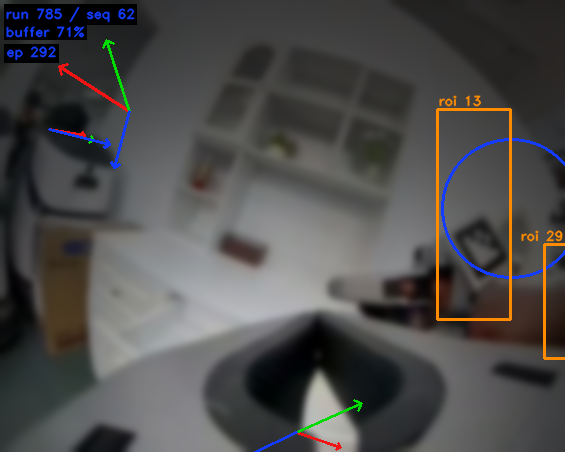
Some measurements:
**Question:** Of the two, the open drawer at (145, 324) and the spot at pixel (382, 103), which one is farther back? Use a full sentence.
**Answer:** Of the open drawer at (145, 324) and the spot at pixel (382, 103), the camera is farther from the spot at pixel (382, 103).

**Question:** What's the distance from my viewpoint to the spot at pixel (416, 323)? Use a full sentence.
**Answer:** In camera coordinates, the spot at pixel (416, 323) has a depth of 16.6 centimetres.

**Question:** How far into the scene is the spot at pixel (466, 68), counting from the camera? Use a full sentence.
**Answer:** The range from the camera to the spot at pixel (466, 68) is 85.0 centimetres.

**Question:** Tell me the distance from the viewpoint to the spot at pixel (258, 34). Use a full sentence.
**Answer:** The camera is separated from the spot at pixel (258, 34) by 111.6 centimetres.

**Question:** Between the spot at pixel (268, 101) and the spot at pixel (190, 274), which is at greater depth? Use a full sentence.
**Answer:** Depth comparison of the spot at pixel (268, 101) and the spot at pixel (190, 274): the farther is the spot at pixel (268, 101).

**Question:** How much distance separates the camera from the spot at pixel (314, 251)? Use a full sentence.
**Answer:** The photo places the spot at pixel (314, 251) at a depth of 105.6 centimetres.

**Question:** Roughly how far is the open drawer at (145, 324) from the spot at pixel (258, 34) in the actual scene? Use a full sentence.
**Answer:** Going straight from the open drawer at (145, 324) to the spot at pixel (258, 34) covers 181.6 centimetres.

